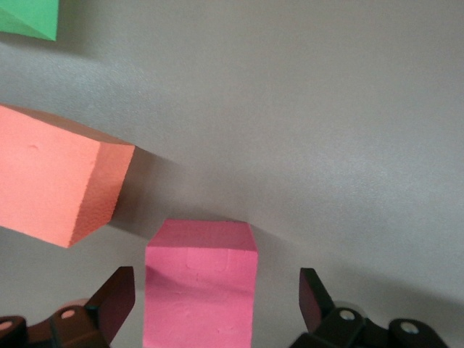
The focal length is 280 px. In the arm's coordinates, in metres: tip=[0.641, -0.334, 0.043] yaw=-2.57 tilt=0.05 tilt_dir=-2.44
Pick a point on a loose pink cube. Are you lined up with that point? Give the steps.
Loose pink cube: pixel (204, 250)
Going straight down, the gripper lands at: (216, 283)
Offset right in the image: about -0.006 m
Offset up in the image: about 0.024 m
Image right, in the arm's axes = (cos(yaw), sin(yaw)) = (cos(-2.57), sin(-2.57)) = (-0.841, -0.541)
Image up, in the arm's axes = (-sin(yaw), cos(yaw)) = (0.541, -0.841)
Move = offset right * image right + offset up * image up = -0.006 * (-0.841, -0.541) + 0.024 * (0.541, -0.841) = (0.018, -0.017) m
New position = tip + move = (0.641, -0.334) + (0.018, -0.017) = (0.659, -0.351) m
Distance to move = sqrt(0.018^2 + (-0.017)^2) = 0.025 m
Lined up (within 0.02 m)? 0.025 >= 0.02, so no
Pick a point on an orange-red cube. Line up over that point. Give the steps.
Orange-red cube: pixel (51, 182)
Going straight down, the gripper lands at: (216, 283)
Offset right in the image: about -0.085 m
Offset up in the image: about 0.063 m
Image right, in the arm's axes = (cos(yaw), sin(yaw)) = (cos(-2.57), sin(-2.57)) = (-0.841, -0.541)
Image up, in the arm's axes = (-sin(yaw), cos(yaw)) = (0.541, -0.841)
Move = offset right * image right + offset up * image up = -0.085 * (-0.841, -0.541) + 0.063 * (0.541, -0.841) = (0.106, -0.007) m
New position = tip + move = (0.641, -0.334) + (0.106, -0.007) = (0.747, -0.341) m
Distance to move = sqrt(0.106^2 + (-0.007)^2) = 0.106 m
Lined up already (within 0.02 m)? 0.106 >= 0.02, so no
